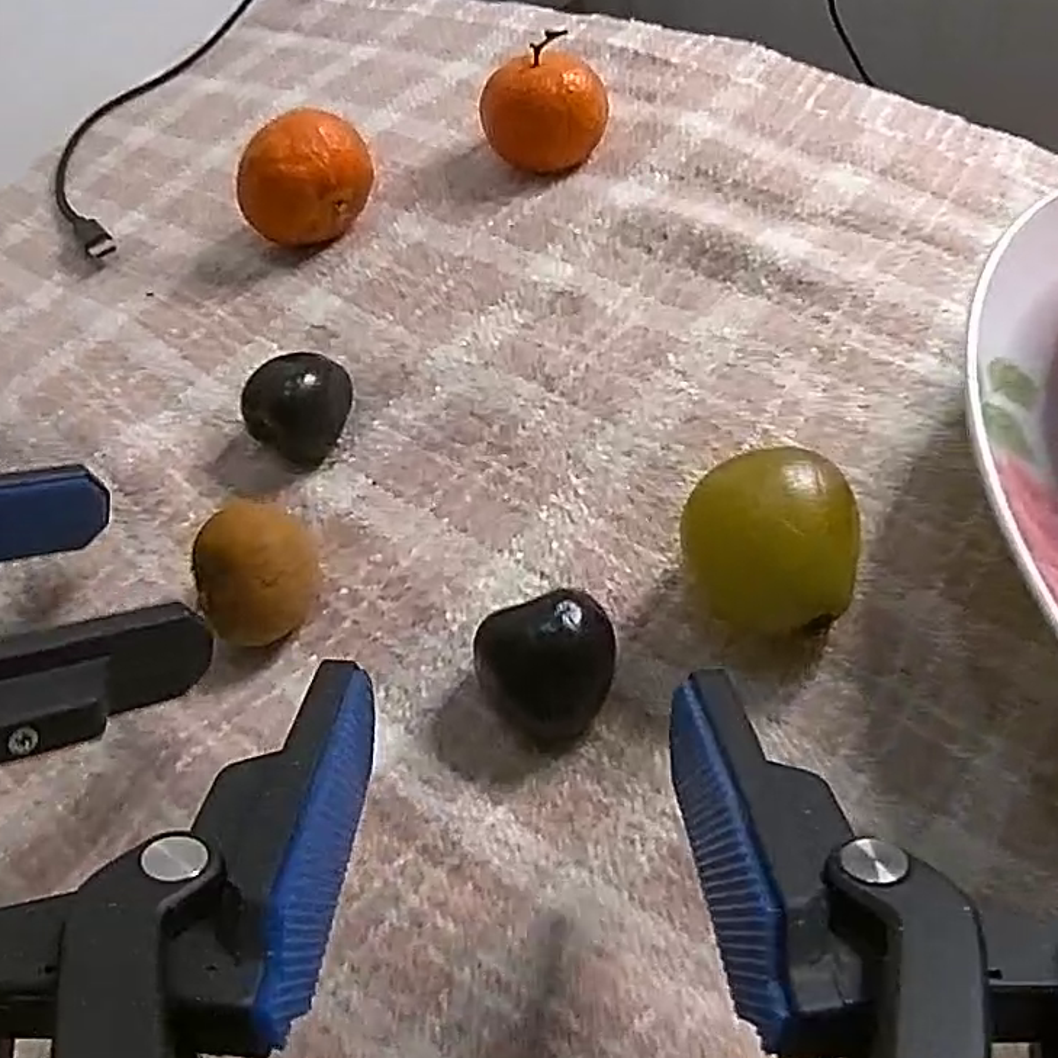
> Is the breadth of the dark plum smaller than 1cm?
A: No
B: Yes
A
